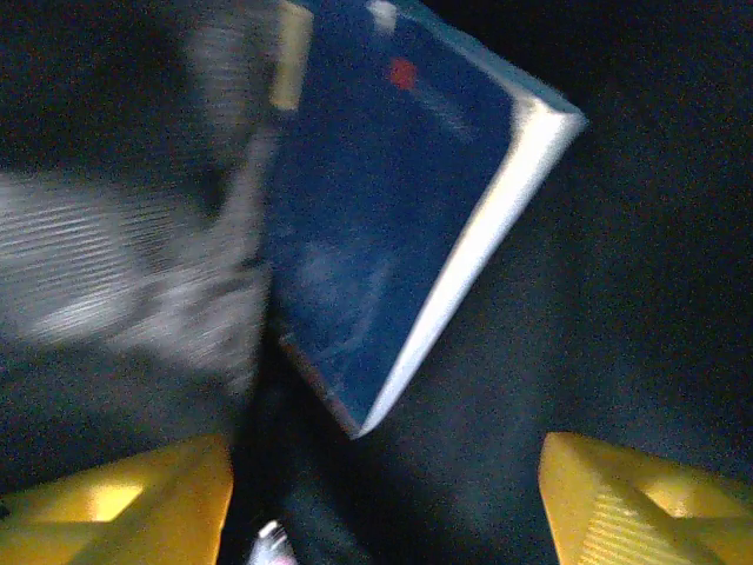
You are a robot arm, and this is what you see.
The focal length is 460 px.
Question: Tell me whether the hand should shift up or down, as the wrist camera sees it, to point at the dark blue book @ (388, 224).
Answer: Up

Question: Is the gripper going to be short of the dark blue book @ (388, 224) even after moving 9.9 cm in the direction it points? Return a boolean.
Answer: False

